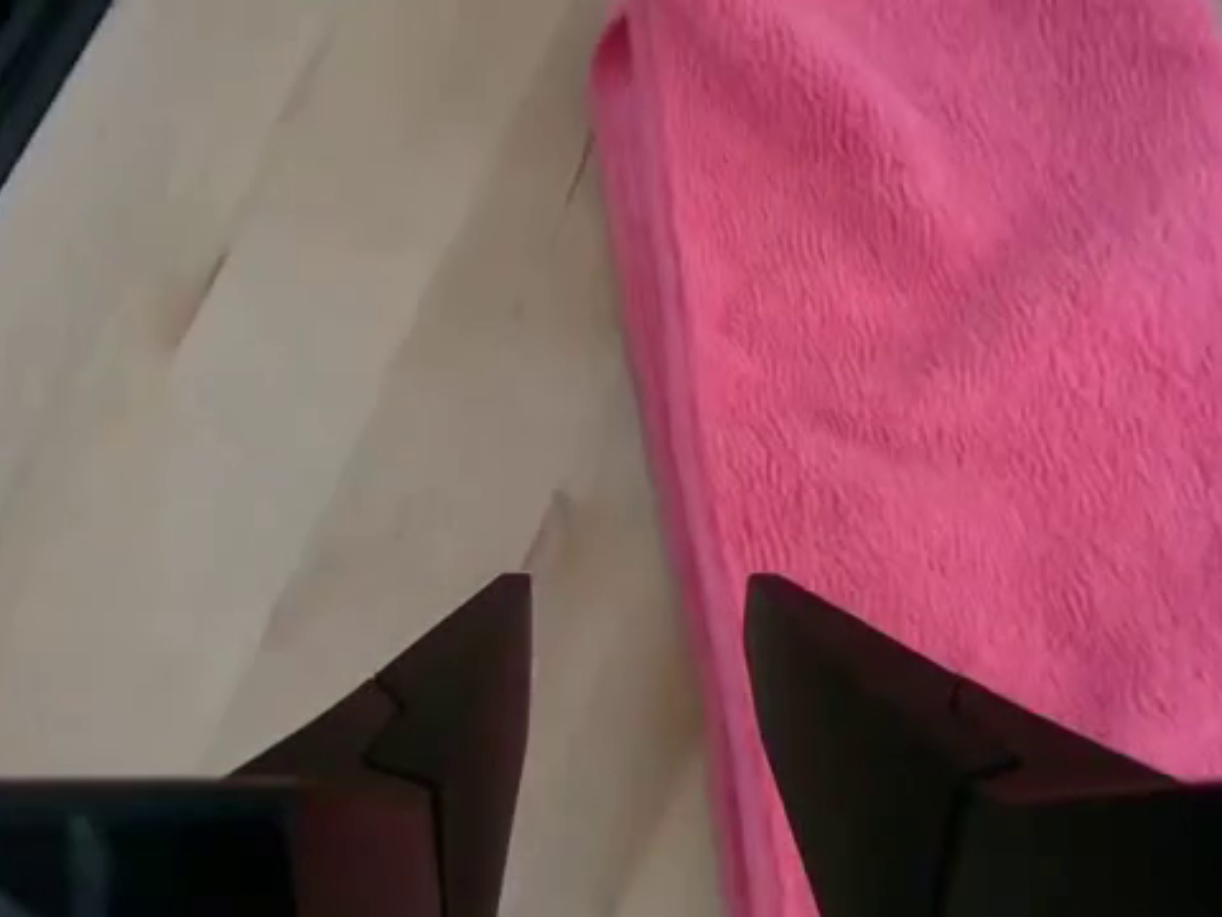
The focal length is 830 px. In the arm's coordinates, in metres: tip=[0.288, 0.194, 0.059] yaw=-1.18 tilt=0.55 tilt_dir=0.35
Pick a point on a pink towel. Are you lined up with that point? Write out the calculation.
Pink towel: at (983, 419)
Spot straight below the gripper: (609, 609)
Error right in the picture ~ 0.086 m
Error up in the picture ~ 0.043 m
Picture right, in the arm's axes = (cos(yaw), sin(yaw)) = (cos(-1.18), sin(-1.18)) = (0.381, -0.925)
Picture up, in the arm's axes = (-sin(yaw), cos(yaw)) = (0.925, 0.381)
Move = error right * picture right + error up * picture up = 0.086 * (0.381, -0.925) + 0.043 * (0.925, 0.381) = (0.073, -0.063) m
Target = tip + move = (0.288, 0.194) + (0.073, -0.063) = (0.361, 0.131) m
Length of the move = sqrt(0.073**2 + (-0.063)**2) = 0.096 m
Lined up (within 0.02 m)? 0.096 >= 0.02, so no
